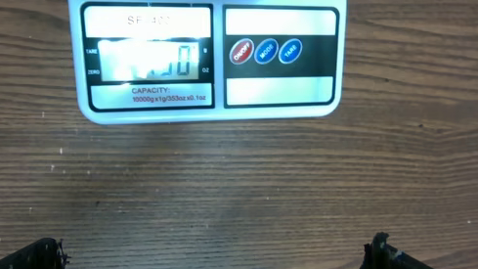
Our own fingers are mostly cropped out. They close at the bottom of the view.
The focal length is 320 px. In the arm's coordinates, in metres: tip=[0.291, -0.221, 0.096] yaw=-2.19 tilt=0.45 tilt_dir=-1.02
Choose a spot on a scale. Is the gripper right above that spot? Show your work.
Scale: pixel (209, 43)
Spot straight below the gripper: (186, 192)
Gap right in the image ≈ 0.011 m
Gap up in the image ≈ 0.086 m
Image right, in the arm's axes = (cos(yaw), sin(yaw)) = (cos(-2.19), sin(-2.19)) = (-0.580, -0.814)
Image up, in the arm's axes = (-sin(yaw), cos(yaw)) = (0.814, -0.580)
Move = gap right × image right + gap up × image up = 0.011 × (-0.580, -0.814) + 0.086 × (0.814, -0.580) = (0.064, -0.059) m
Goal = tip + move = (0.291, -0.221) + (0.064, -0.059) = (0.355, -0.280) m
Length of the move = √(0.064² + (-0.059)²) = 0.087 m
Lined up (within 0.02 m)? 0.087 ≥ 0.02, so no
